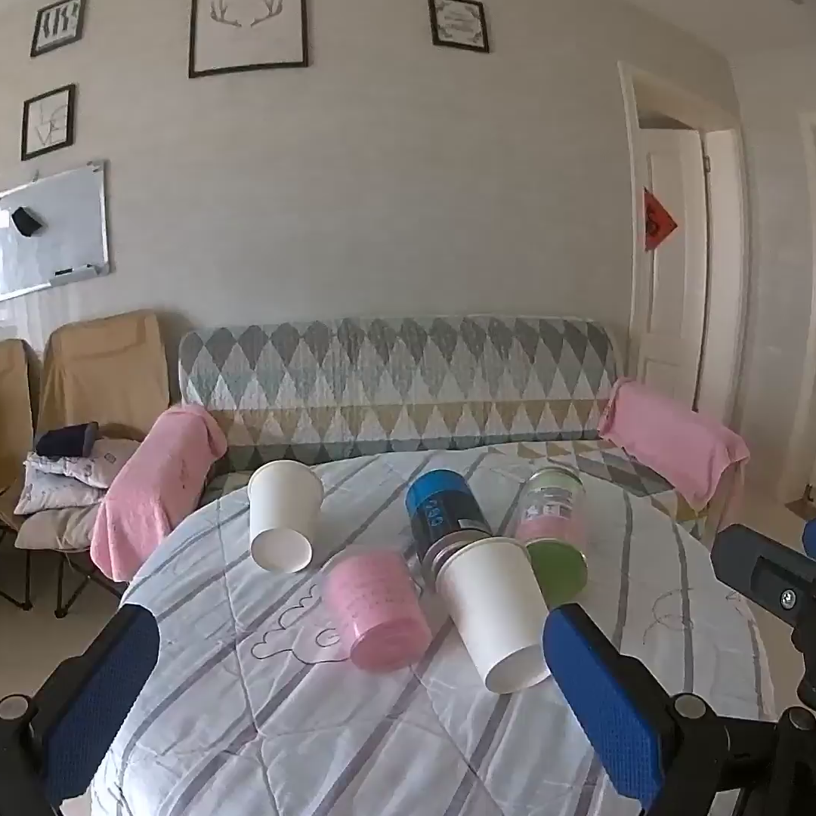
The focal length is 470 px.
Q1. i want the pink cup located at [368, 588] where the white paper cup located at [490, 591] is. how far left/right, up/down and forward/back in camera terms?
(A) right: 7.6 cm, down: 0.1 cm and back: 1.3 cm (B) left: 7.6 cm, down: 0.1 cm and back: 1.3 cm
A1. (A)

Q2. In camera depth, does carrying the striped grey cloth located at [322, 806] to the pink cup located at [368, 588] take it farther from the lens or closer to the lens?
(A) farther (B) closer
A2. (A)

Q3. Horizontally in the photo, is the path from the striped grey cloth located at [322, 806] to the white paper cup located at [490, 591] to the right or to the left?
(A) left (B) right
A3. (B)

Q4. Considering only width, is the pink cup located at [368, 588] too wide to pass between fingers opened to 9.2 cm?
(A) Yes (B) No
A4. (B)

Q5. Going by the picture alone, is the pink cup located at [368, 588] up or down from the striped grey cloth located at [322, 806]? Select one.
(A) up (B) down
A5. (A)

